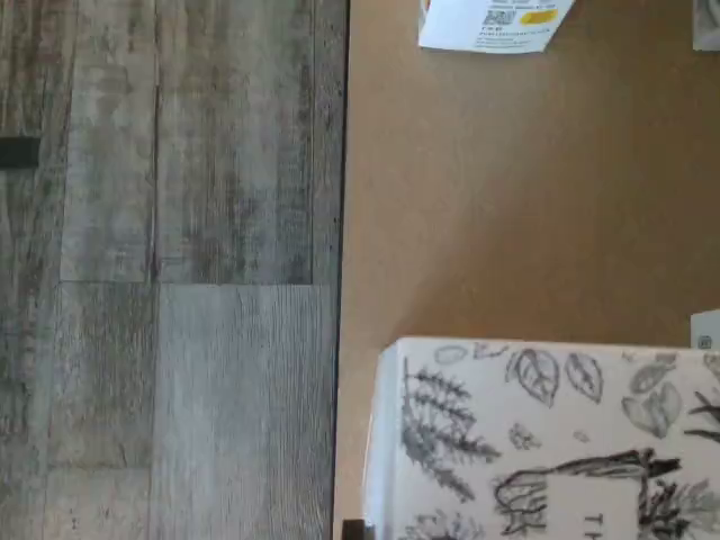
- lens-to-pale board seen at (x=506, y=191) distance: 304 mm
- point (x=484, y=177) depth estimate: 304 mm
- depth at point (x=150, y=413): 359 mm
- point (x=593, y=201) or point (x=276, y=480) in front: point (x=593, y=201)
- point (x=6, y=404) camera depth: 357 mm
